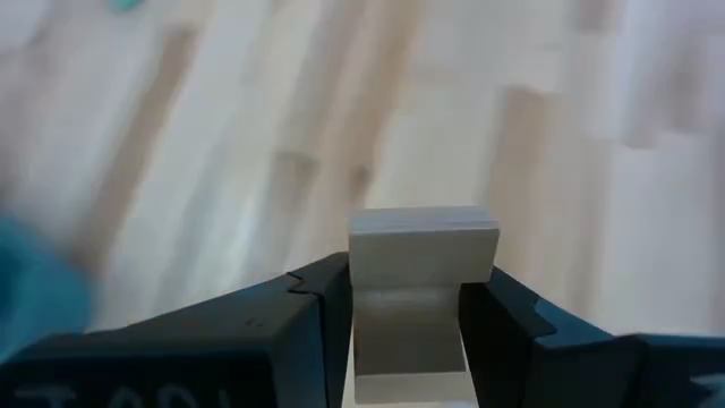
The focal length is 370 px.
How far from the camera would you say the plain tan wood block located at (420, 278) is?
8.7 centimetres.
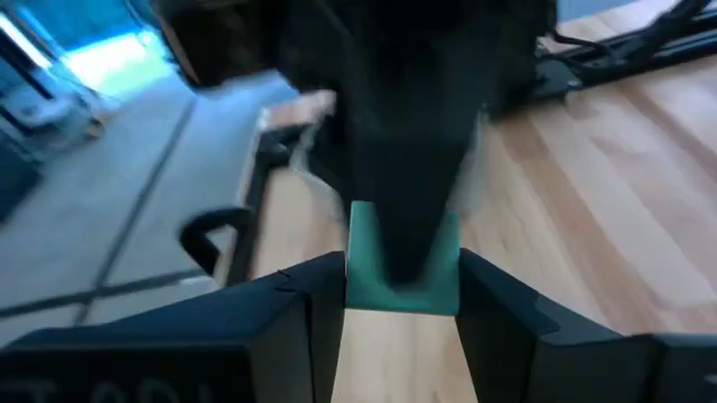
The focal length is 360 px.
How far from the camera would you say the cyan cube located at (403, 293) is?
9.9 centimetres.
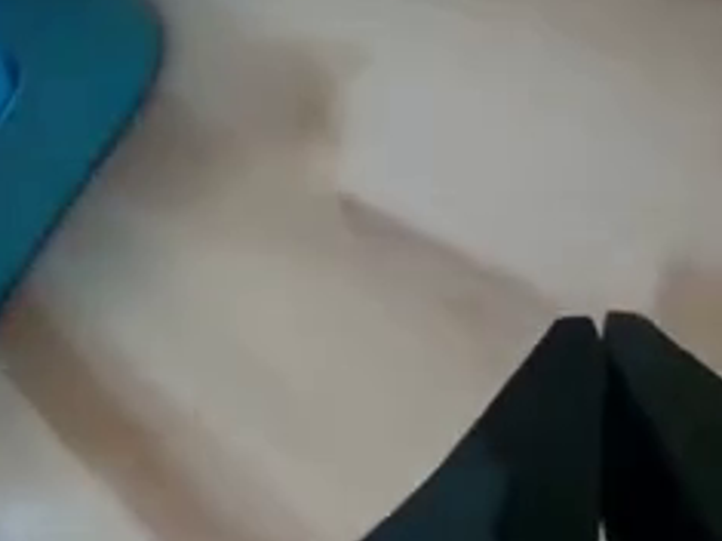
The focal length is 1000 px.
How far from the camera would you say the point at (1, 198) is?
39.4 centimetres.
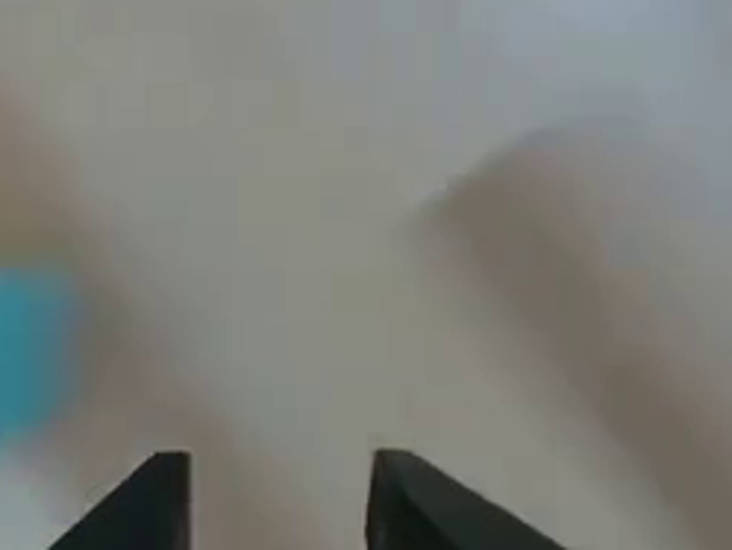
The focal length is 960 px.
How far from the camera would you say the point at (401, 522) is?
9.0 centimetres.
